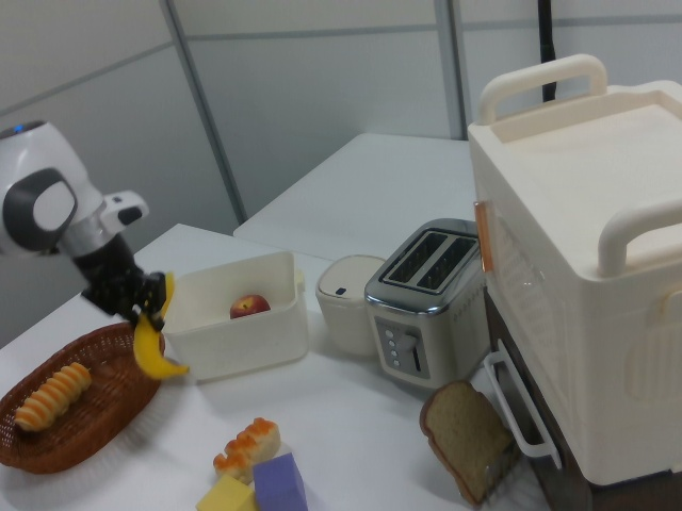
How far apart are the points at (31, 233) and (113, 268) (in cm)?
16.4
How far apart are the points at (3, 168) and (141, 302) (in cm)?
27.9
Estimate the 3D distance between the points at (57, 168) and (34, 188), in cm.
5.9
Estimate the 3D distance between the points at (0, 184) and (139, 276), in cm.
23.9
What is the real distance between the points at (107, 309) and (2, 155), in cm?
29.3
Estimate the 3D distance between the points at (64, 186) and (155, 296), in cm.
21.9
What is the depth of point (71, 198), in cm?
81.1
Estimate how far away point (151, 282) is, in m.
0.933
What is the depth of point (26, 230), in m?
0.751
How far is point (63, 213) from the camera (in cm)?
79.3
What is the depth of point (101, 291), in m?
0.963
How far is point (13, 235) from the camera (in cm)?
74.6
